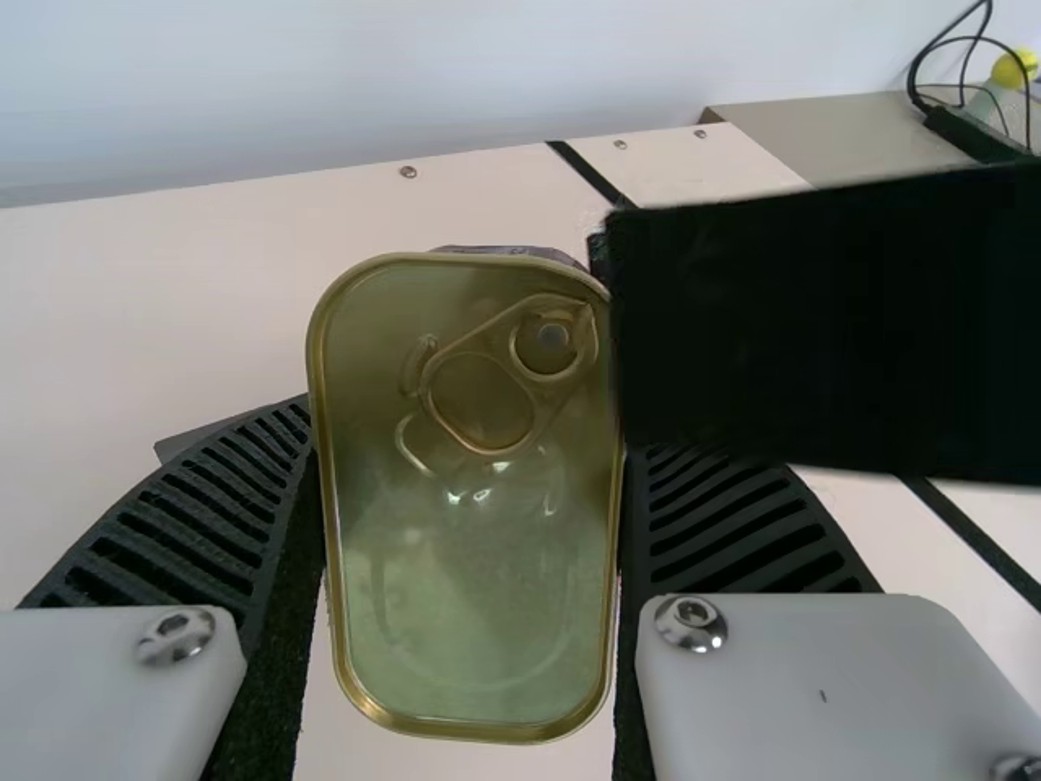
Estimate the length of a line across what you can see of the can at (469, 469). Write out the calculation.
Real size: about 8.8 cm
Opposite edges: (451, 250), (493, 741)
Size in pixels = sqrt((493 - 451)^2 + (741 - 250)^2) = 493 px
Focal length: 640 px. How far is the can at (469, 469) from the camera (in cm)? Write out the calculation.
Distance from the camera = focal length * real size / size in pixels = 640 * 8.8 / 493 = 11.4 cm
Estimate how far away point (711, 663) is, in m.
0.062
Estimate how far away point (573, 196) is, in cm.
57.5
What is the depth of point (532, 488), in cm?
10.9
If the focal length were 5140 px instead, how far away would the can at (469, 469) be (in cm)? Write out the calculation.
Distance from the camera = focal length * real size / size in pixels = 5140 * 8.8 / 493 = 91.7 cm
